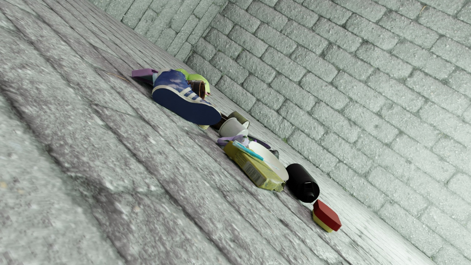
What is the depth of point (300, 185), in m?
1.132
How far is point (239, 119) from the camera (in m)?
1.385
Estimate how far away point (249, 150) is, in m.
0.962
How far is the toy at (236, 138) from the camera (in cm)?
105.0
